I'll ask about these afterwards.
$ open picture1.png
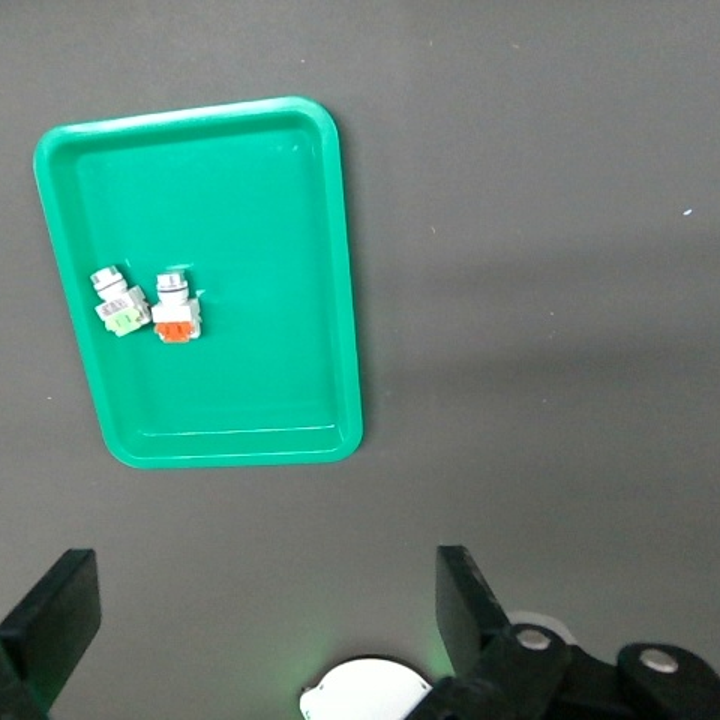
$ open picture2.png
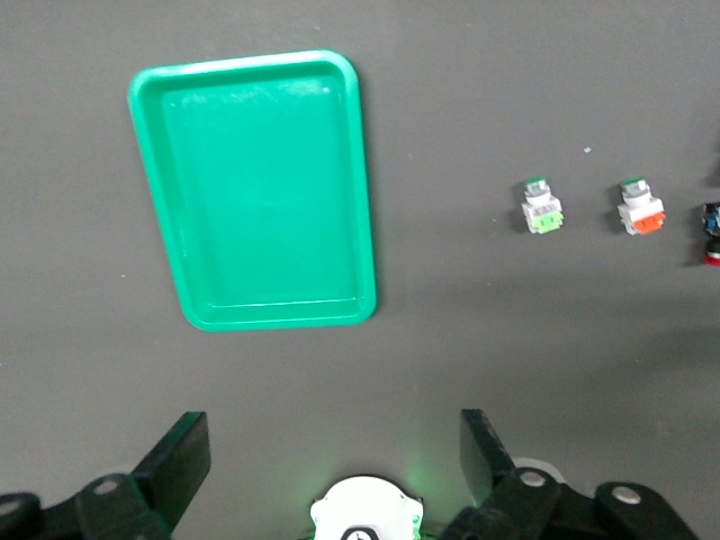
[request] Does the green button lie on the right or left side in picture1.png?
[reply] Left.
